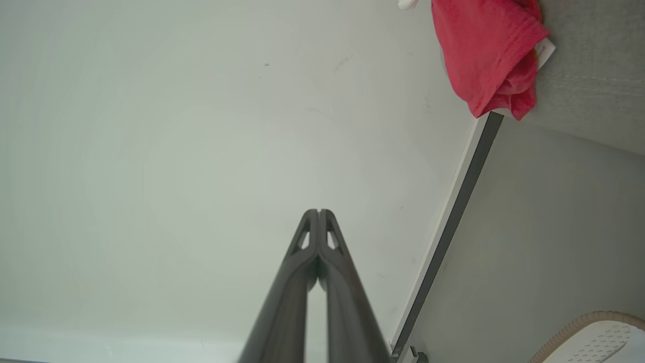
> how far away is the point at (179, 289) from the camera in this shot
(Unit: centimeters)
82.8 cm
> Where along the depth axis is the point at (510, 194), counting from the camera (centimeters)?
58.6 cm
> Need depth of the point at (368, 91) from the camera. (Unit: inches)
22.2 in
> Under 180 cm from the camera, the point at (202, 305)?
yes
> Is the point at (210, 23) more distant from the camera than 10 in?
yes
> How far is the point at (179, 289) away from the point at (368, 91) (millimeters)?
857 mm
